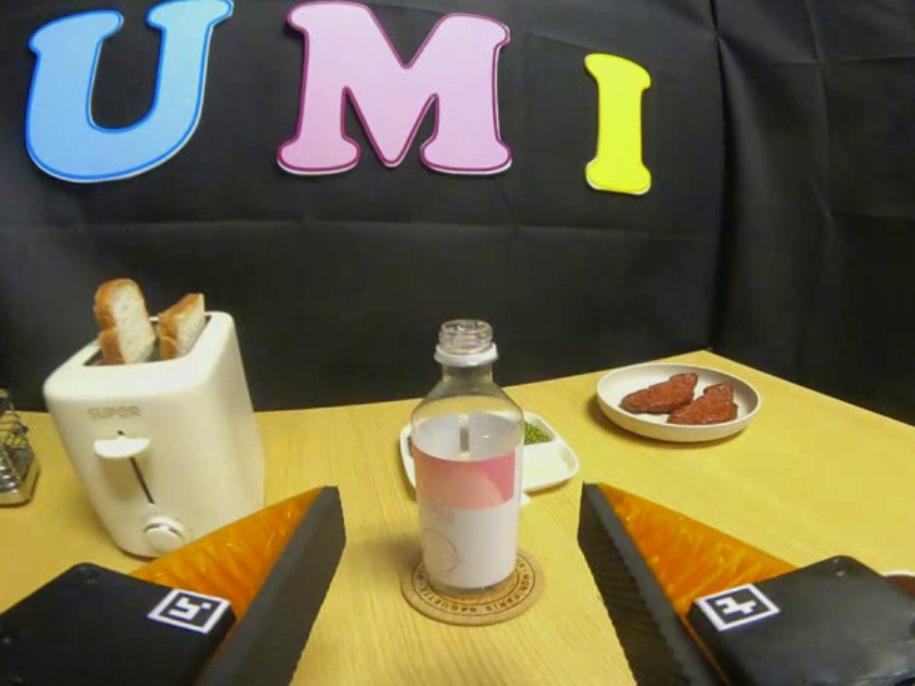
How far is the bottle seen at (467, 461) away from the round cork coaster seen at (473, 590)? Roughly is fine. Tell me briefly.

They're about 12 cm apart.

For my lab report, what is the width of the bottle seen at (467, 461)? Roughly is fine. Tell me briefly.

I'd put it at 5 cm.

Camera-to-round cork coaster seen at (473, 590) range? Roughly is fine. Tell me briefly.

Looks like 24 cm.

